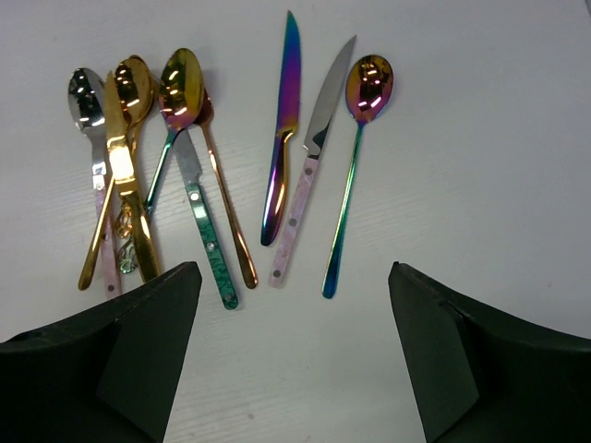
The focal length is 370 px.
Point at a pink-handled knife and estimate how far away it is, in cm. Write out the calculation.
Location: (329, 96)
Endpoints: (270, 285), (344, 45)
Apparent size = sqrt((344 - 270)^2 + (285 - 45)^2) = 251 px
True size: about 22.3 cm
Distance = focal length * true size / apparent size = 370 * 22.3 / 251 = 32.9 cm
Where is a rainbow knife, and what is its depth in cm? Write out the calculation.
Location: (288, 105)
Endpoints: (271, 244), (297, 28)
Apparent size = sqrt((297 - 271)^2 + (244 - 28)^2) = 218 px
True size: about 19.7 cm
Distance = focal length * true size / apparent size = 370 * 19.7 / 218 = 33.4 cm
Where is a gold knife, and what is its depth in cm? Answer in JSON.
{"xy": [120, 157], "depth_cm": 32.1}
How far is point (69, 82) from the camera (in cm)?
32.2
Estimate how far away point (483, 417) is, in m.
0.073
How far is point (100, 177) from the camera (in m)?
0.333
